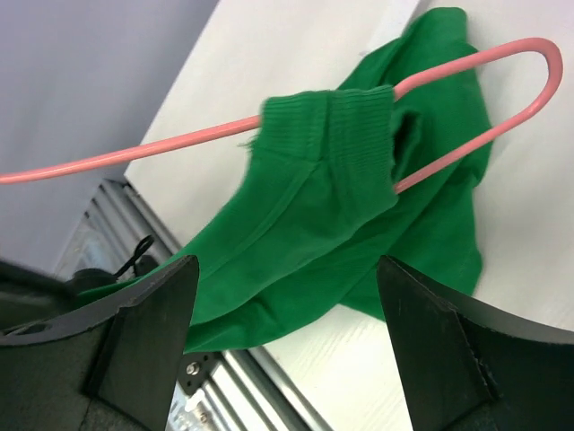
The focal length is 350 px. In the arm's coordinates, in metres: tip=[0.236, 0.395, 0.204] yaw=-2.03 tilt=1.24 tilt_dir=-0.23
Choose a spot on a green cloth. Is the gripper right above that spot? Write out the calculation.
Green cloth: pixel (293, 247)
Spot straight below the gripper: (411, 295)
Error right in the picture ≈ -0.008 m
Error up in the picture ≈ 0.013 m
Picture right, in the arm's axes = (cos(yaw), sin(yaw)) = (cos(-2.03), sin(-2.03)) = (-0.443, -0.896)
Picture up, in the arm's axes = (-sin(yaw), cos(yaw)) = (0.896, -0.443)
Move = error right × picture right + error up × picture up = -0.008 × (-0.443, -0.896) + 0.013 × (0.896, -0.443) = (0.015, 0.001) m
Goal = tip + move = (0.236, 0.395) + (0.015, 0.001) = (0.251, 0.396) m
Length of the move = √(0.015² + 0.001²) = 0.015 m
Lined up (within 0.02 m)? 0.015 < 0.02, so yes
